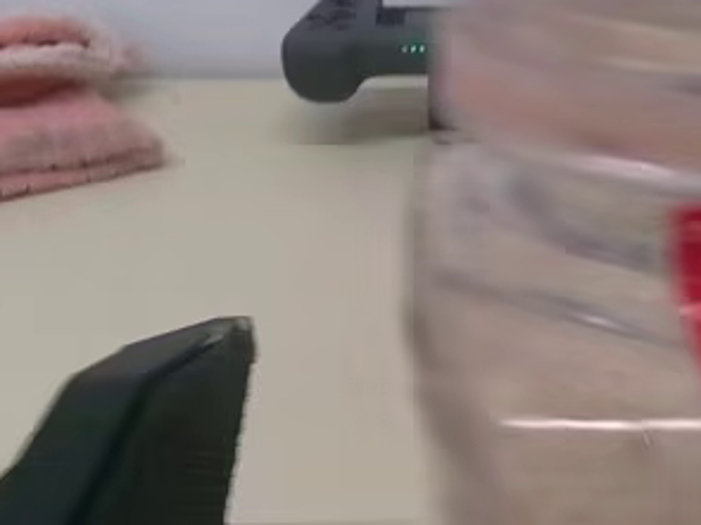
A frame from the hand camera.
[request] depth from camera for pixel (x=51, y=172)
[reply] From where the picture was taken, pixel (x=51, y=172) is about 43 centimetres away.
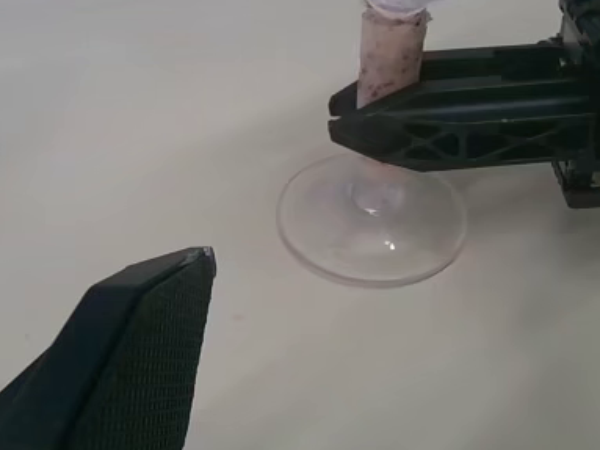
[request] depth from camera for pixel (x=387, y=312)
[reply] From where the picture was taken, pixel (x=387, y=312) is about 19 centimetres away.
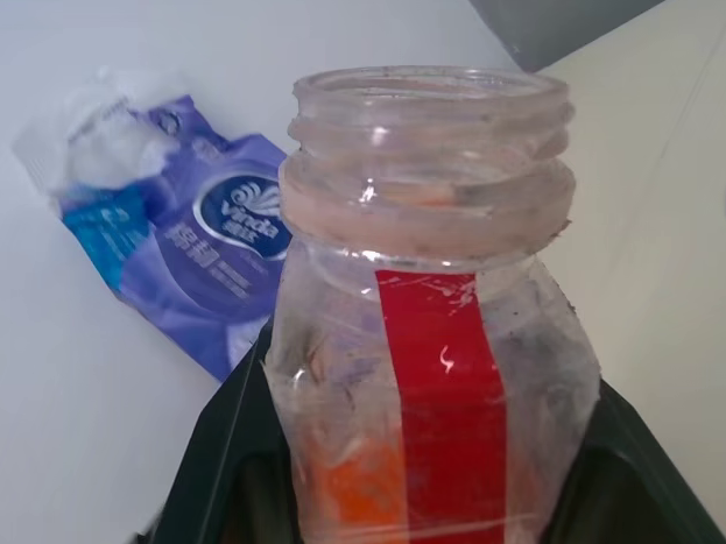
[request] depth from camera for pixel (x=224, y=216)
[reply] From where the picture was taken, pixel (x=224, y=216) is about 42 centimetres away.
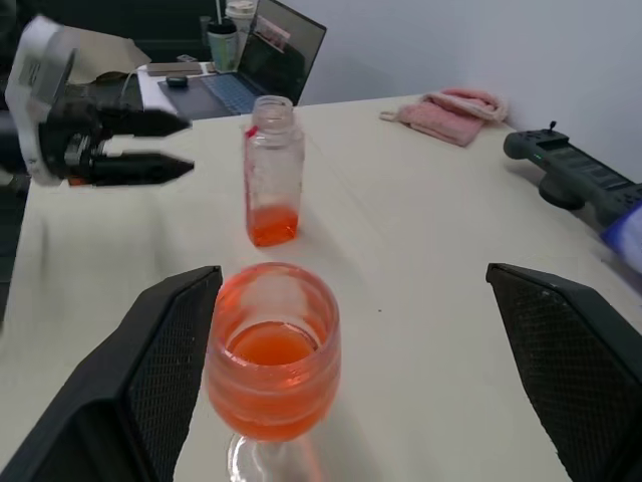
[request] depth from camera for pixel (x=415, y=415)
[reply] From where the picture was taken, pixel (x=415, y=415) is about 31 centimetres away.
